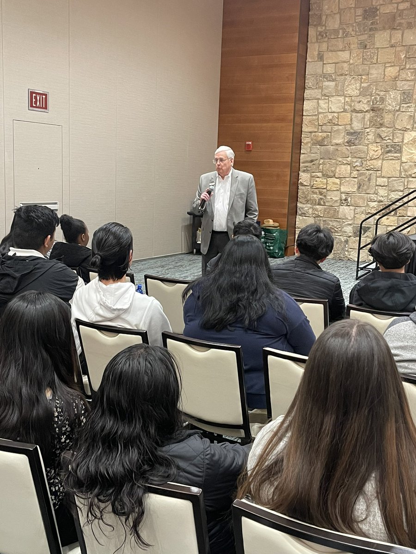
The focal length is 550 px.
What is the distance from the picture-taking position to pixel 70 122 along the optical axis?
7133mm

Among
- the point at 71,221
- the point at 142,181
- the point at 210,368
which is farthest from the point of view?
the point at 142,181

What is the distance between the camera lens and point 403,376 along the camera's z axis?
77.7 inches

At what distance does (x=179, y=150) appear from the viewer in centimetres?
930

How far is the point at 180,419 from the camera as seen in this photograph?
4.57 feet

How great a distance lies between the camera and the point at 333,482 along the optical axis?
1.14m

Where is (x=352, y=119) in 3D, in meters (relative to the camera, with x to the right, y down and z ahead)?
(2.43, -2.63, 9.29)

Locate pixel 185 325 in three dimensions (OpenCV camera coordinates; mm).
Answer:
(-108, 234, 2668)

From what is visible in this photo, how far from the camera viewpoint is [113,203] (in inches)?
316

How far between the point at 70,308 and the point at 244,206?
3.33m

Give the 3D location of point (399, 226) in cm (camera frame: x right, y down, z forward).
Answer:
(287, -76, 833)

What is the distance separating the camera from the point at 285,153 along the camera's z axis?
963 centimetres

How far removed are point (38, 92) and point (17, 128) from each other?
0.55 m

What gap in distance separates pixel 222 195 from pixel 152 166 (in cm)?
293

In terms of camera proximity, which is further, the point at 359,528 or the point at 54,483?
the point at 54,483

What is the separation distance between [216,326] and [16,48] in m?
5.23

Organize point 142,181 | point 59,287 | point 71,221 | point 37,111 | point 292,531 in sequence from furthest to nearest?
point 142,181
point 37,111
point 71,221
point 59,287
point 292,531

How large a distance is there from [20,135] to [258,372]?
16.7 ft

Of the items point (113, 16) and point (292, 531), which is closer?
point (292, 531)

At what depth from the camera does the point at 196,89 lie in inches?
373

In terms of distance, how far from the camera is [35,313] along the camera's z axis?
5.53ft

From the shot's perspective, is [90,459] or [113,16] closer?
[90,459]

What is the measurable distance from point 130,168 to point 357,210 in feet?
12.9
